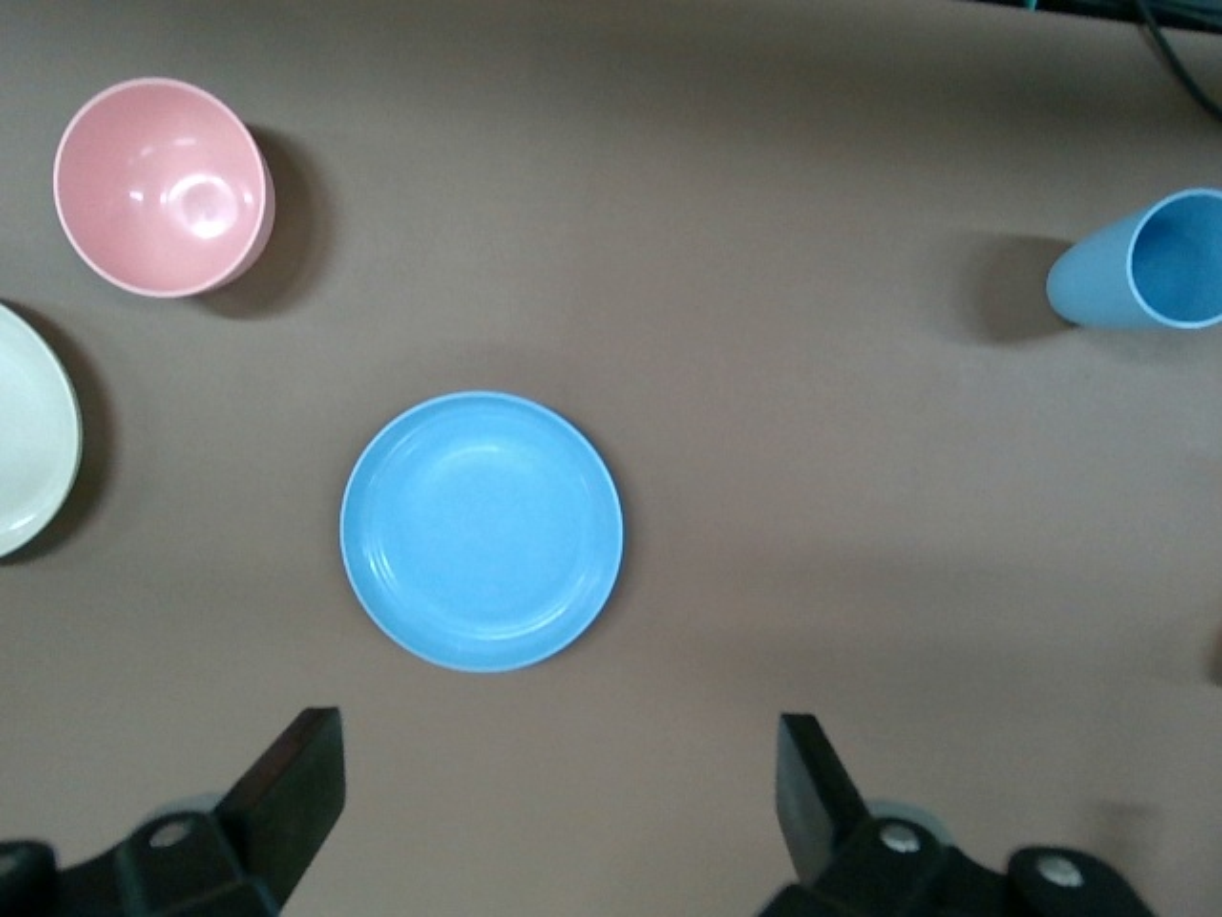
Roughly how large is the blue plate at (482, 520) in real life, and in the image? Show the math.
Actual span ≈ 20.0 cm
Edges: (340, 532), (621, 532)
Apparent span = 621 − 340 = 281 px
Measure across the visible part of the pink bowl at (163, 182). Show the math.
Actual span ≈ 13.5 cm
Edges: (67, 235), (253, 142)
Apparent span = √((253 − 67)² + (235 − 142)²) = 208 px
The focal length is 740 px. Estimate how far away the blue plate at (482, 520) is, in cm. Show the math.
Distance from the camera = focal length × actual span ÷ apparent span = 740 × 20.0 ÷ 281 = 52.7 cm
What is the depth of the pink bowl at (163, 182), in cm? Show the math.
Distance from the camera = focal length × actual span ÷ apparent span = 740 × 13.5 ÷ 208 = 48.0 cm
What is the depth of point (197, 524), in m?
0.543
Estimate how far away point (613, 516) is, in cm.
52.7
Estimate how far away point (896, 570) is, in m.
0.543
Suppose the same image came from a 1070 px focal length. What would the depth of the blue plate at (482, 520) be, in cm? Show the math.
Distance from the camera = focal length × actual span ÷ apparent span = 1070 × 20.0 ÷ 281 = 76.2 cm
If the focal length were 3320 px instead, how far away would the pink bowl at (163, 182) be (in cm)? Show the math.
Distance from the camera = focal length × actual span ÷ apparent span = 3320 × 13.5 ÷ 208 = 215.5 cm
